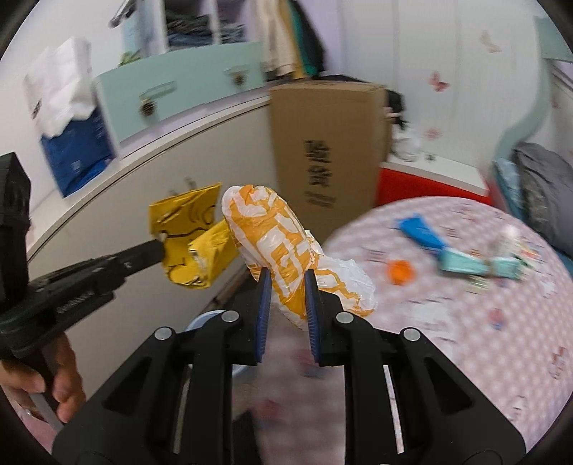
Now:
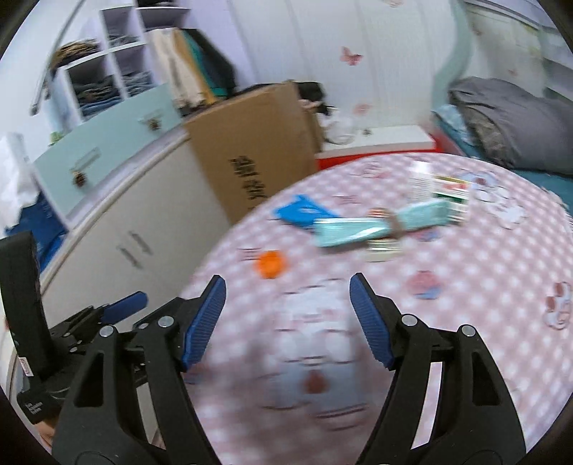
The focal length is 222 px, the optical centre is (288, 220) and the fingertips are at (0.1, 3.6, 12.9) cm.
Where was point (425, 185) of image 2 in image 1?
[509, 245]
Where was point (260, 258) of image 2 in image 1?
[388, 263]
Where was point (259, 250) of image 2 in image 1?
[384, 255]
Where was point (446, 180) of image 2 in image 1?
[521, 245]
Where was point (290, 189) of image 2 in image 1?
[401, 203]
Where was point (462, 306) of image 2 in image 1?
[513, 341]
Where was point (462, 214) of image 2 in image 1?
[523, 275]
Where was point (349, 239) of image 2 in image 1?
[464, 270]
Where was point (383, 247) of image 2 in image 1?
[479, 282]
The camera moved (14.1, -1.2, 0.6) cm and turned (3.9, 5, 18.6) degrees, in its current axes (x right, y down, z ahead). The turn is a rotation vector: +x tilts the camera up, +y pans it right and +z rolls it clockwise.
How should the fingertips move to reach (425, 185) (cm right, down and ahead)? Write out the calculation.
In image 1: (509, 245)
Lens distortion: too large to triangulate
Estimated depth ≈ 21.0 cm
Right of the camera ≈ 15.3 cm
Down from the camera ≈ -3.8 cm
From the fingertips = (right, down, depth) − fingertips = (15.3, -3.8, 21.0) − (0.1, 3.6, 12.9) = (15.2, -7.4, 8.1) cm
Would closing now pinch that exact spot? no
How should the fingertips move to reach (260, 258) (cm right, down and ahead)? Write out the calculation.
In image 1: (388, 263)
Lens distortion: too large to triangulate
Estimated depth ≈ 23.4 cm
Right of the camera = (x − centre x) × depth ÷ focal length = (260 − 288) × 23.4 ÷ 222 = -3.0 cm
Down from the camera = (y − centre y) × depth ÷ focal length = (258 − 220) × 23.4 ÷ 222 = 4.0 cm
From the fingertips = (right, down, depth) − fingertips = (-3.0, 4.0, 23.4) − (0.1, 3.6, 12.9) = (-3.1, 0.4, 10.5) cm
Would closing now pinch that exact spot? no
